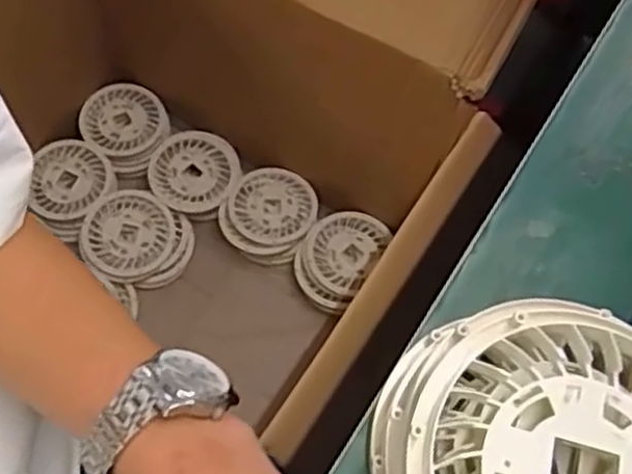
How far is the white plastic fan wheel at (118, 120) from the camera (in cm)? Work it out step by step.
Edges: (77, 120), (169, 120)
Actual span: about 14.7 cm
Span in the image = 169 - 77 = 92 px
Focal length: about 750 px
Distance from the camera = focal length * actual span / span in the image = 750 * 14.7 / 92 = 119.8 cm
